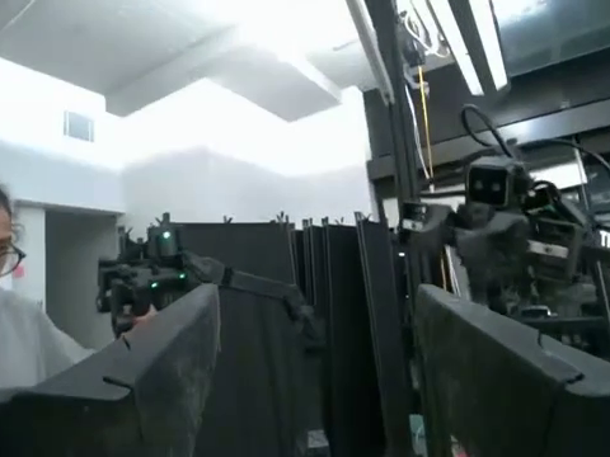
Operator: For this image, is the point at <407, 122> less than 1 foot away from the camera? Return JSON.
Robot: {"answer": false}
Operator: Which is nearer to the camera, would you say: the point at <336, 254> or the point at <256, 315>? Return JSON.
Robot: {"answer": "point at <256, 315>"}
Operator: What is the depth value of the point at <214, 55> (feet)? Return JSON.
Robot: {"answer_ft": 9.8}
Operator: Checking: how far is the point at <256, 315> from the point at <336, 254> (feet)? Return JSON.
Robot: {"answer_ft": 2.5}
